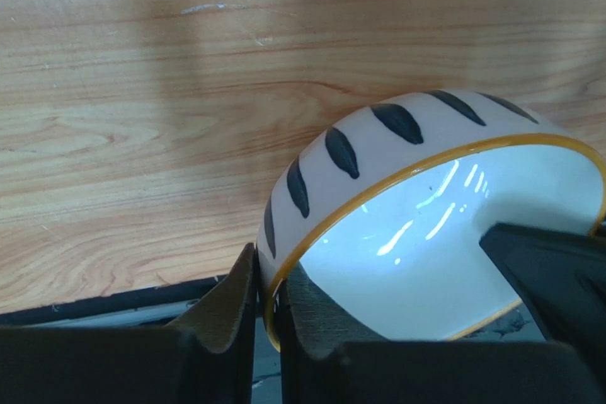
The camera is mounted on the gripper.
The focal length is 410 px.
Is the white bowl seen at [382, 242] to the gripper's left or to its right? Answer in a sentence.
Compared with the jaws, the white bowl seen at [382, 242] is off to the right.
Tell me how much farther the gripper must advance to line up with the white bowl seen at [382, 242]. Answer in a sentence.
Measured along the approach axis, the fingertips are short of the white bowl seen at [382, 242] by 1.3 cm.
